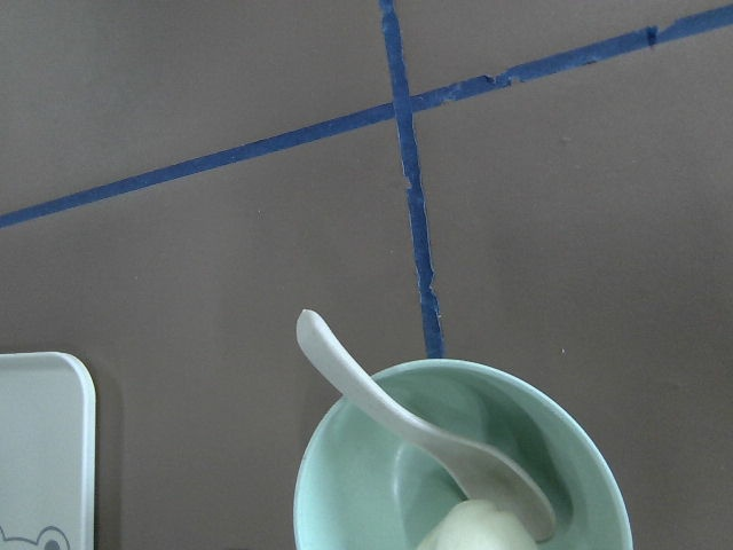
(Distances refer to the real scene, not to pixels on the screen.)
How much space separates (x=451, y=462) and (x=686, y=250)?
14.6 centimetres

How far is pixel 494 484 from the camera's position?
0.242m

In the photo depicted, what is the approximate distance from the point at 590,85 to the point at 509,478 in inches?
7.68

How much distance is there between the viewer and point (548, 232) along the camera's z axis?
0.267 metres

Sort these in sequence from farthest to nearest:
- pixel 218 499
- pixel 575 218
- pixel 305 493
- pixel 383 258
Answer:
pixel 218 499 > pixel 383 258 > pixel 575 218 > pixel 305 493

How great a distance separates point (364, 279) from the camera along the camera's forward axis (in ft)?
0.979

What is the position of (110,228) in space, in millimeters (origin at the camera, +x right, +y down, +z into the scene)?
(-180, -31, 369)

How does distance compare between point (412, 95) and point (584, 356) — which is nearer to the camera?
point (584, 356)

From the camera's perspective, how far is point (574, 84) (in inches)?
10.60

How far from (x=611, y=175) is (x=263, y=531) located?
0.269 metres

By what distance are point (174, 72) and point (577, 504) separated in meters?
0.351

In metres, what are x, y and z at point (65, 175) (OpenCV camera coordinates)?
(-0.223, -0.072, 0.390)

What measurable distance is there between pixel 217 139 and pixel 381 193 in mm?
122

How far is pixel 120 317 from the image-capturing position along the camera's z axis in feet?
1.175

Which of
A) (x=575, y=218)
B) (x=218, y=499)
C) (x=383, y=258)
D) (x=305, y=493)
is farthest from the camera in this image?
(x=218, y=499)

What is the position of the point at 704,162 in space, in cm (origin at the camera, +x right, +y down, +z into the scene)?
(15.6, -5.2, 24.5)

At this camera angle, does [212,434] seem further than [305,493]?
Yes

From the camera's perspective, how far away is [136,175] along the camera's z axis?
0.365 m

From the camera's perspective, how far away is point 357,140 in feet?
1.012

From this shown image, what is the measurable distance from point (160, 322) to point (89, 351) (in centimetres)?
6.3

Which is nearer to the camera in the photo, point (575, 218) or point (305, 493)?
point (305, 493)

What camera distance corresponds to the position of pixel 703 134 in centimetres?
24.7

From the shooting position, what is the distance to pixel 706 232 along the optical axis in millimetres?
242
